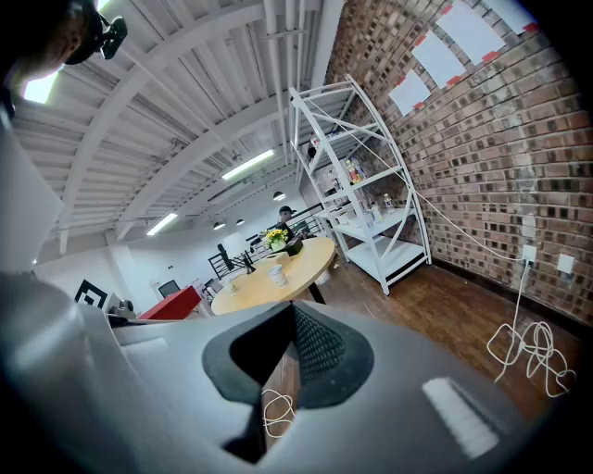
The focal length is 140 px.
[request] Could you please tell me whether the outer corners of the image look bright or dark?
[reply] They look dark.
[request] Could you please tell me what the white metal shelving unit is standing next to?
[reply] A brick wall.
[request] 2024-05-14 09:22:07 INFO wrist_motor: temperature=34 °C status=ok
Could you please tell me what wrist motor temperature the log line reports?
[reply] 34 °C
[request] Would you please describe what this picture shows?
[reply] A tilted wide-angle view from a gripper shows an indoor room with a brick wall, a white shelving unit, a light wooden table with yellow flowers near a person in a dark cap, and a white arched ceiling with lights.
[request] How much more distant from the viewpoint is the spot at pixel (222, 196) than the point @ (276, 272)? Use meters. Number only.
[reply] 3.23
